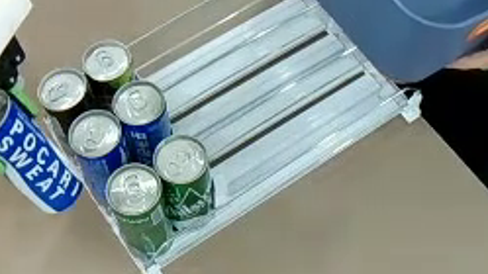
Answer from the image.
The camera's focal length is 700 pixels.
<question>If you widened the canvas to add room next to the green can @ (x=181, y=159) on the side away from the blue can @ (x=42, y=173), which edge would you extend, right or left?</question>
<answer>right</answer>
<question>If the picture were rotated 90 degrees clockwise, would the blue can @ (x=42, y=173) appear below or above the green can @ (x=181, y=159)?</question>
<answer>above</answer>
